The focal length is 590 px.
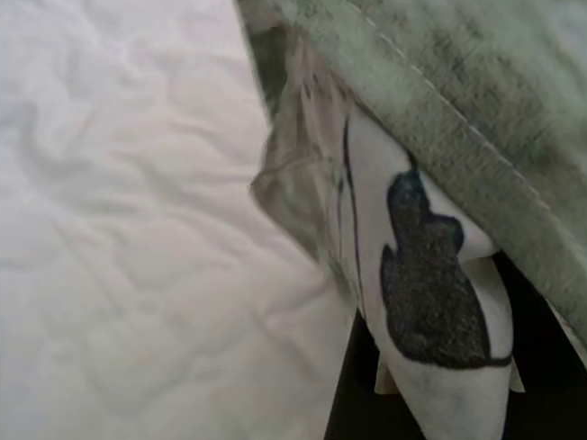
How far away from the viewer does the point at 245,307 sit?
0.44 meters

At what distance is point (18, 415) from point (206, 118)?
27.6 cm

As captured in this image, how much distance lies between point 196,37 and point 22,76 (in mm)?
157

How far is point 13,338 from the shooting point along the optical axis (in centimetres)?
42.0

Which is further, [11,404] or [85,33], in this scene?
[85,33]

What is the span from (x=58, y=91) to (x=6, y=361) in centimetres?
24.2

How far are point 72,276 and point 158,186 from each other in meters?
0.10

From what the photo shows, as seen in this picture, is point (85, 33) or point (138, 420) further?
point (85, 33)

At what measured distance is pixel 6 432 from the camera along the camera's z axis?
1.287 ft

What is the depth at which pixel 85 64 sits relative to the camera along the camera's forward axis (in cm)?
56.5

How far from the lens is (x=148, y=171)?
50.1 centimetres

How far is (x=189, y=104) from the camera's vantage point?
1.802 ft

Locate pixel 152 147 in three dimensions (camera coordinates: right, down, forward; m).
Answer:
(-0.115, -0.061, 0.517)

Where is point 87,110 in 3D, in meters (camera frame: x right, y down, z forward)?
(-0.172, -0.093, 0.534)

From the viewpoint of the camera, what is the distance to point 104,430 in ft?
1.27

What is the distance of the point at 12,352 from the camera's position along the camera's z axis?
1.363 ft

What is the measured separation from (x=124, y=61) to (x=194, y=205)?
179 millimetres

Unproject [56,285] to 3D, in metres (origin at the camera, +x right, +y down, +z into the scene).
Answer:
(-0.164, 0.047, 0.440)

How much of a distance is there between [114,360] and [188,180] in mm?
155

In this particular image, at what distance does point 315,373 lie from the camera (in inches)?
16.48
